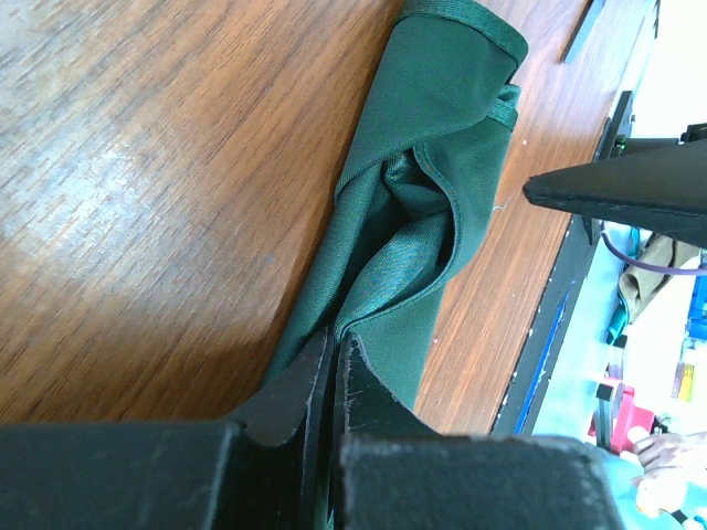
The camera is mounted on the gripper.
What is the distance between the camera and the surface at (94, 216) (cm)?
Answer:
9.0 centimeters, roughly.
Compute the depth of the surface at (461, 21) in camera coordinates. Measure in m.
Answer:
Close to 0.143 meters.
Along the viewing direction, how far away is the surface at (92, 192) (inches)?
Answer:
It's roughly 3.5 inches from the lens.
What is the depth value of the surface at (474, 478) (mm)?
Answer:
The camera is 31 millimeters from the surface at (474, 478).
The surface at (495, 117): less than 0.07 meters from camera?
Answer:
no
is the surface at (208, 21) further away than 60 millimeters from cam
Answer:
yes
